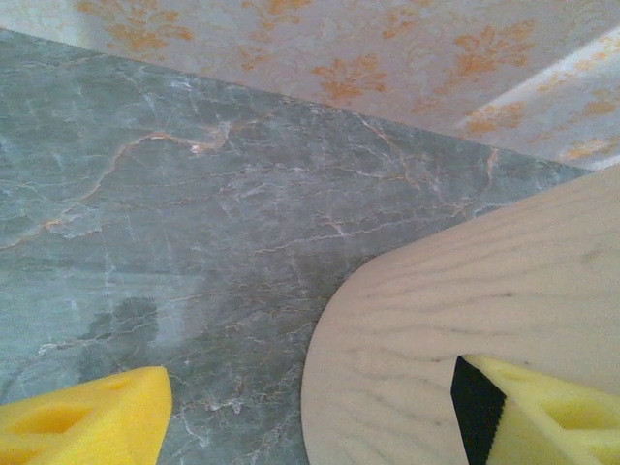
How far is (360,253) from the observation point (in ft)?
0.945

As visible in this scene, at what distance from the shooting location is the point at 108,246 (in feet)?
0.717

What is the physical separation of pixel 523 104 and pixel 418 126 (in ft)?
0.273

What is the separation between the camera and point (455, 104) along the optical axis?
306 millimetres

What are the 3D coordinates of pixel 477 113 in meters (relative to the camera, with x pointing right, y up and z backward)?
(0.145, 0.101, -0.320)

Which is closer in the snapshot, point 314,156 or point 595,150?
point 314,156

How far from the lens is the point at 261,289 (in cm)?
25.1

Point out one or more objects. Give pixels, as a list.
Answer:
- bin wall (465, 310)

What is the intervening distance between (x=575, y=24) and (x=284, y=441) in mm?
310

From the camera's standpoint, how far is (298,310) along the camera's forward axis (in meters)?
0.259

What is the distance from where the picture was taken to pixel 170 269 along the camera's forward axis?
23.0 cm

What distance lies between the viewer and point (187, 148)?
0.819 feet

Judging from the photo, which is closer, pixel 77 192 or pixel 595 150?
pixel 77 192

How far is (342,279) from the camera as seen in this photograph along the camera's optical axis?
0.277m

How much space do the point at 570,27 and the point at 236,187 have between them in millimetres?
228

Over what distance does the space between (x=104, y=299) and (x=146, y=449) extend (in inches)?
5.97

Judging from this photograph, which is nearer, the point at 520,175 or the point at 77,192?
the point at 77,192

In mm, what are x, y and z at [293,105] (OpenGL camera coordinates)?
(-9, 98, -291)
